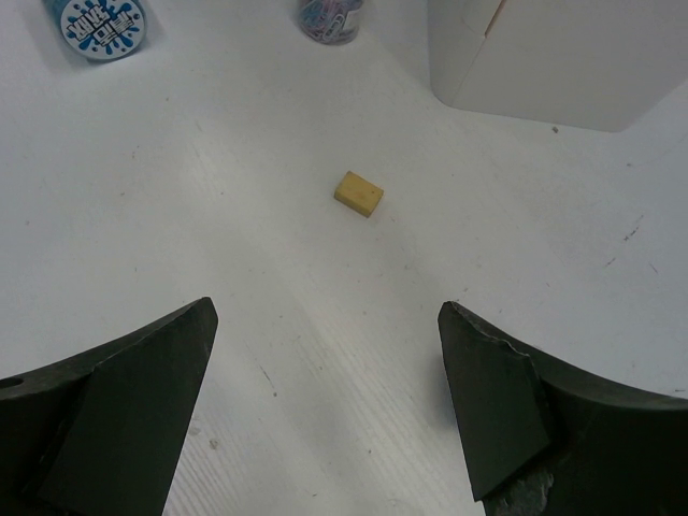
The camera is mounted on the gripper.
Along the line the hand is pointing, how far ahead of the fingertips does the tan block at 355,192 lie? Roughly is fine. ~0.16 metres
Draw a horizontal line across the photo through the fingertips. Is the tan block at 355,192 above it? yes
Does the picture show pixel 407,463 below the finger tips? yes
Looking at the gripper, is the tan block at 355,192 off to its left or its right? right
